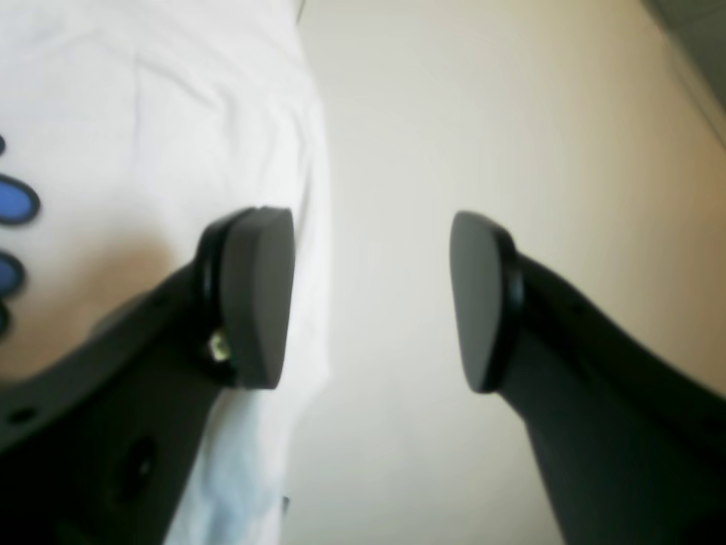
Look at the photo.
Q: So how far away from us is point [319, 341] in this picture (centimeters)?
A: approx. 24.9 cm
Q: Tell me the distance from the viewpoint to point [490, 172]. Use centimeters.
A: approx. 34.8 cm
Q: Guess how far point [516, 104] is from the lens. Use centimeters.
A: approx. 37.4 cm
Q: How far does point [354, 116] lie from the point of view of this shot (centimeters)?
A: approx. 27.1 cm
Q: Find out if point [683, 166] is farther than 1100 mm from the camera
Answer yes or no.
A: no
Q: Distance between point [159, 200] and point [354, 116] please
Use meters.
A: approx. 0.134 m
